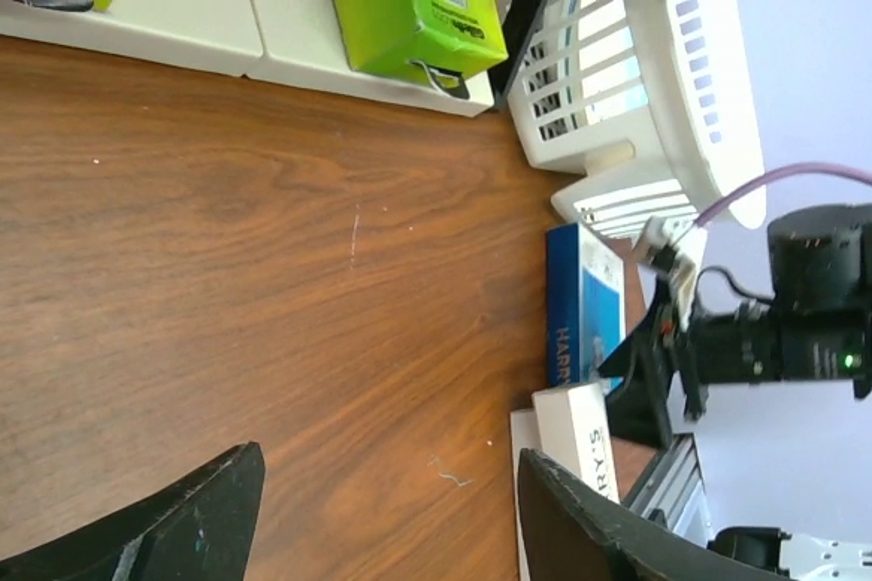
lateral move to align with the basket near column 635, row 90:
Right: 18.2 centimetres
the basket near column 635, row 90 offset from the jaw tips along pointing direction:
38.7 centimetres
